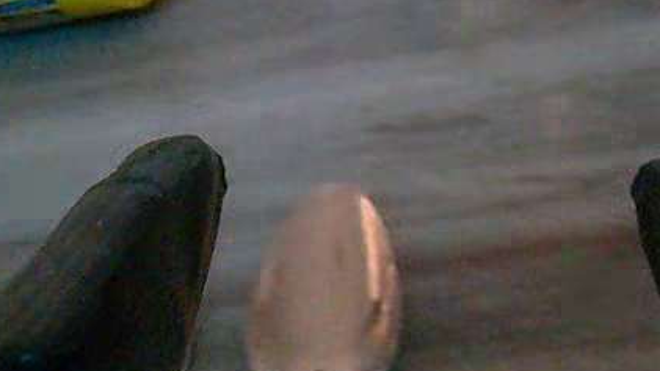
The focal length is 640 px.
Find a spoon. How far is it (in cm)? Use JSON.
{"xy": [326, 301], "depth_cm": 16.4}
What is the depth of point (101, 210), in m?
0.075
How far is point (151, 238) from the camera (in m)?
0.074
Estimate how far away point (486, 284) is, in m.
0.178
